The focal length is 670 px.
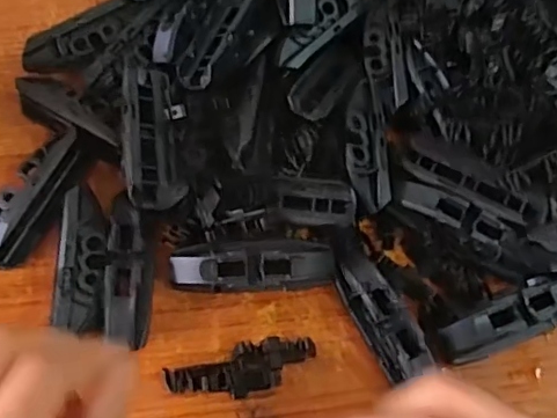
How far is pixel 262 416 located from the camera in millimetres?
291

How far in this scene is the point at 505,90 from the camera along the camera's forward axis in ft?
1.008

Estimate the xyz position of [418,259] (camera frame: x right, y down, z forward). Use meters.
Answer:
(0.065, 0.023, 0.321)

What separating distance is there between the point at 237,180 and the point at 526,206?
0.135 meters

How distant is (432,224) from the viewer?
31.2 cm

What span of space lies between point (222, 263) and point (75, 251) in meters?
0.064

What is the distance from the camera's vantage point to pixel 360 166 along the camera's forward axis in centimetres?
31.6

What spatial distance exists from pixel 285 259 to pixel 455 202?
8.6 cm

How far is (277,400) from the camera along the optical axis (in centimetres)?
29.4

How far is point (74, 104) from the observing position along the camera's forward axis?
0.317m

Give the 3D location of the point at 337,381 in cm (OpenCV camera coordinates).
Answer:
(2.5, 7.4, 29.9)

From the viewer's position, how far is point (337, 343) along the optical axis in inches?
11.97

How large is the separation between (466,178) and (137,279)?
0.160 m

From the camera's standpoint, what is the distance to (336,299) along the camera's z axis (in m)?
0.310

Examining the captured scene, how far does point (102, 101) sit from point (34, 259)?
8.1 centimetres

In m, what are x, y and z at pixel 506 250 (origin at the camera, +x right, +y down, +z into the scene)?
(0.103, 0.018, 0.309)

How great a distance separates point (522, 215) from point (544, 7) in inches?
3.98

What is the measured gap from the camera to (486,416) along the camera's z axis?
8.71 inches
